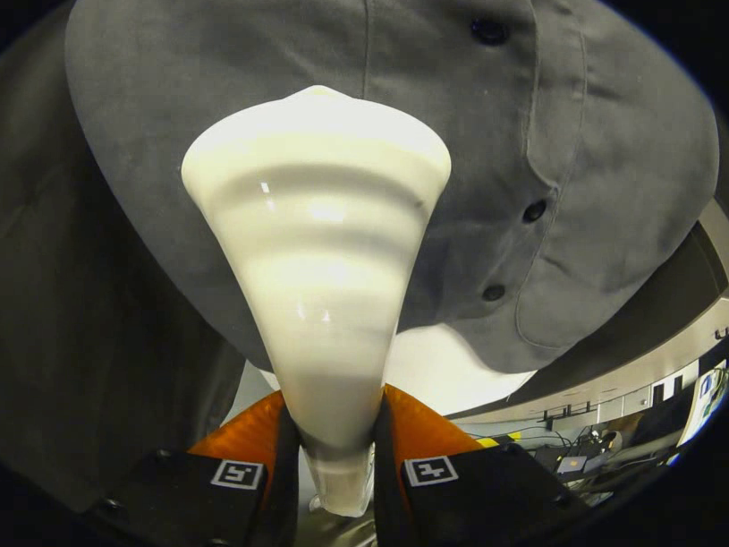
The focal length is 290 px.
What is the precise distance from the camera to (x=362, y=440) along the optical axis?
10.7cm

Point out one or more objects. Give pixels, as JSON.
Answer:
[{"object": "long pale wall", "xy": [650, 366]}, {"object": "plain ceiling", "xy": [726, 251]}, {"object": "hanging grey shirt", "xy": [430, 69]}]

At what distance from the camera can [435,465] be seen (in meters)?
0.065

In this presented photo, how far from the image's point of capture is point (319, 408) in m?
0.101

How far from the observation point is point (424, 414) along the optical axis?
10.7 centimetres

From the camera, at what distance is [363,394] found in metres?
0.107

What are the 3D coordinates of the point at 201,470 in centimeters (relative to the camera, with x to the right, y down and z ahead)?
(-4.5, 6.6, 5.5)

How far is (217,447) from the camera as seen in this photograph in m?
0.076

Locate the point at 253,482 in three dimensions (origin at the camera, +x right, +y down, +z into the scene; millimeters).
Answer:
(-28, 65, 55)

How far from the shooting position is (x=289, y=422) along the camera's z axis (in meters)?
0.103

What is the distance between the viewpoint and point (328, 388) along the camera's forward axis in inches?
4.01
